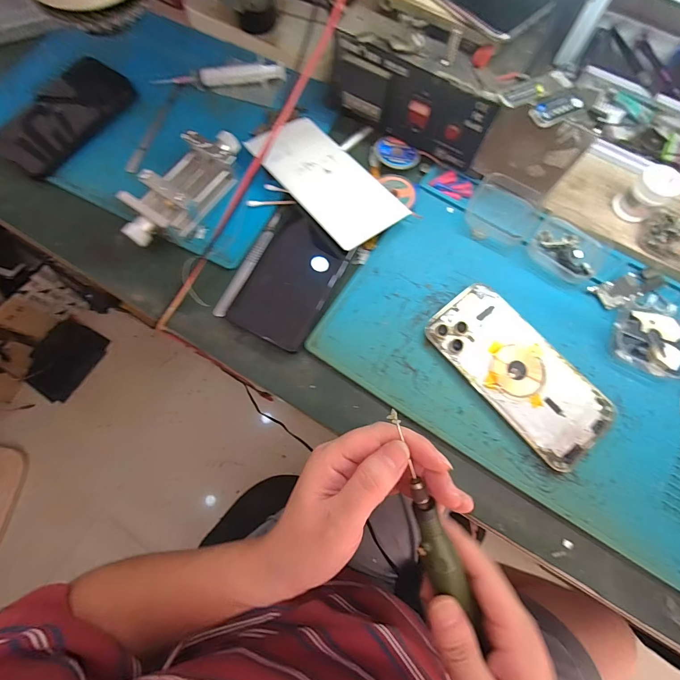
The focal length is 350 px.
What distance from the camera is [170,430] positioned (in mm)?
1016

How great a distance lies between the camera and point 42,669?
0.705 ft

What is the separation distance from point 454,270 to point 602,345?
146 mm

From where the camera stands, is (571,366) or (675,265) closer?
(571,366)

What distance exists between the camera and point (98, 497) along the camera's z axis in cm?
96.2

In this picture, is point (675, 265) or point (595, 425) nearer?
point (595, 425)

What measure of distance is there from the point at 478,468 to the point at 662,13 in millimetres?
583

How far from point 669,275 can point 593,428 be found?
182 millimetres

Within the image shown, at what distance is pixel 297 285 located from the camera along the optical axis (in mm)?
322

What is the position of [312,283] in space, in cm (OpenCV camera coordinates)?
(-2.6, -5.3, 32.4)

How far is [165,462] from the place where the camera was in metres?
0.996

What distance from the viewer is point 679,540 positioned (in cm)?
26.9

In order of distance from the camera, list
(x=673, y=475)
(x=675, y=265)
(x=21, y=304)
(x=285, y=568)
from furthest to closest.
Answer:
(x=21, y=304) > (x=675, y=265) > (x=673, y=475) > (x=285, y=568)

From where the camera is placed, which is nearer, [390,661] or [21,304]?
[390,661]

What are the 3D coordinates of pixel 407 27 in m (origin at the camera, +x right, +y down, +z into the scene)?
(0.055, -0.253, 0.281)

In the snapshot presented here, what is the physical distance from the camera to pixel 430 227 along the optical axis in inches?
13.52

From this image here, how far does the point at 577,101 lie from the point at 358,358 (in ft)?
0.891

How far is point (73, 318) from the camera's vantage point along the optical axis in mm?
1079

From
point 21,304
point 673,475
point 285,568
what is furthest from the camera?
point 21,304

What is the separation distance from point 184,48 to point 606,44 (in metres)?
0.505

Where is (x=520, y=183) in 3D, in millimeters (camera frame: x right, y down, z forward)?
(177, -153, 341)

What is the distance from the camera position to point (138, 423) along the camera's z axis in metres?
1.029

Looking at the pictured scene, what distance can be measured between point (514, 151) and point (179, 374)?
1.023 metres
